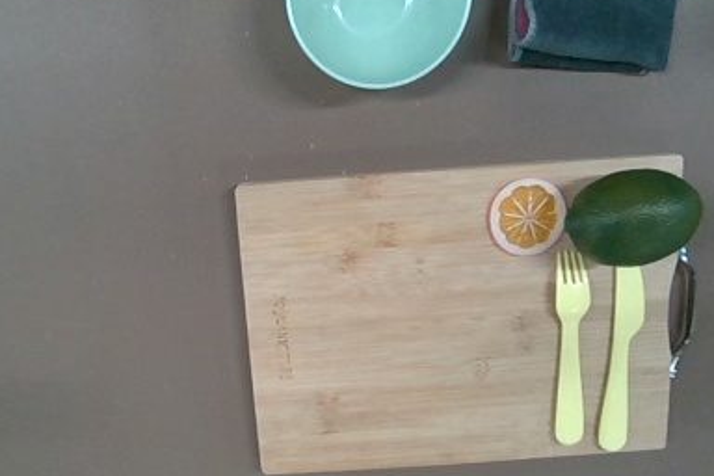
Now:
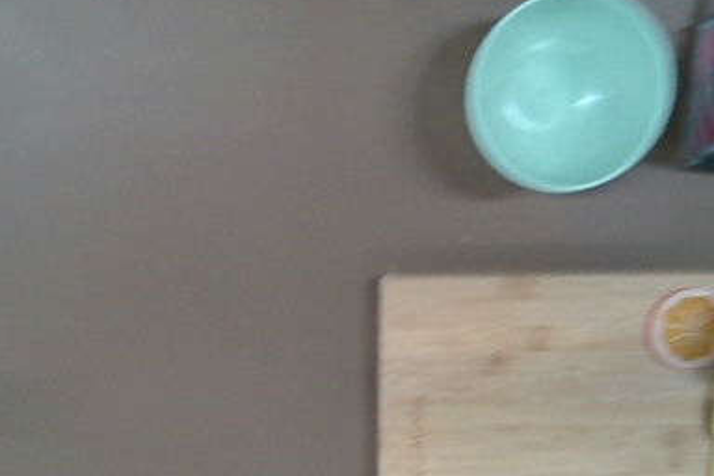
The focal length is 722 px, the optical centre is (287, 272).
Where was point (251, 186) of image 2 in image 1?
[108, 107]
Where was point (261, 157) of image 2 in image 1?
[114, 78]
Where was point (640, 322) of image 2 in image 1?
[479, 213]
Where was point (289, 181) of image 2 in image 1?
[142, 100]
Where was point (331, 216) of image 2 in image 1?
[185, 131]
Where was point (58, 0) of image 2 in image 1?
out of view
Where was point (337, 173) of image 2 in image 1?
[186, 90]
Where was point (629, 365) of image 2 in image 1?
[473, 255]
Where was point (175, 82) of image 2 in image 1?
[27, 11]
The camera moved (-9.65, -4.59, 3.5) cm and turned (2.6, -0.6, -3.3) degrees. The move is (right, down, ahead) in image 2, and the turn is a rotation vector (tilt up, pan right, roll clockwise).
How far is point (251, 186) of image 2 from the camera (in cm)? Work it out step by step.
In image 1: (108, 107)
Lens distortion: small
Without the rotation = (108, 107) rotated by (-2.6, 0.6, 3.3) degrees = (126, 132)
Shift in x = 126 - 251 = -125 px
Pixels from centre = 126 - 287 = -161 px
Depth = (focal length × move right - pixels from centre × move ahead) / shift = (722 × (-9.65) - (-161) × 3.5) / (-125) = (-6967.3 - (-563.5)) / (-125) = -6403.8 / (-125) = 51.2 cm
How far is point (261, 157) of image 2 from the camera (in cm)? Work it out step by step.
In image 1: (114, 78)
Lens distortion: small
Without the rotation = (114, 78) rotated by (-2.6, 0.6, 3.3) degrees = (134, 104)
Shift in x = 134 - 261 = -127 px
Pixels from centre = 134 - 287 = -153 px
Depth = (focal length × move right - pixels from centre × move ahead) / shift = (722 × (-9.65) - (-153) × 3.5) / (-127) = (-6967.3 - (-535.5)) / (-127) = -6431.8 / (-127) = 50.6 cm
